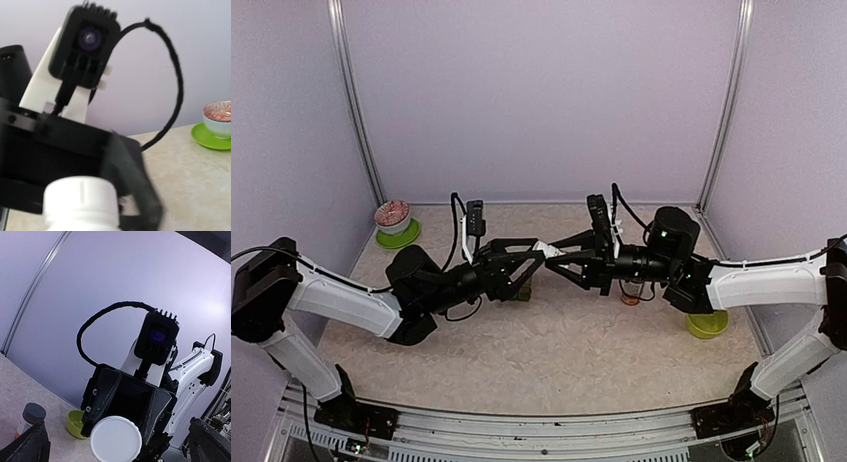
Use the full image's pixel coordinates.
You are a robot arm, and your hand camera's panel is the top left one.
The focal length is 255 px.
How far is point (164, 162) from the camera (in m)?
0.589
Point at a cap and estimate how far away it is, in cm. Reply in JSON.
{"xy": [79, 199], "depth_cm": 8.6}
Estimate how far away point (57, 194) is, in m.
0.090
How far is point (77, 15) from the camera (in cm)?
15.3
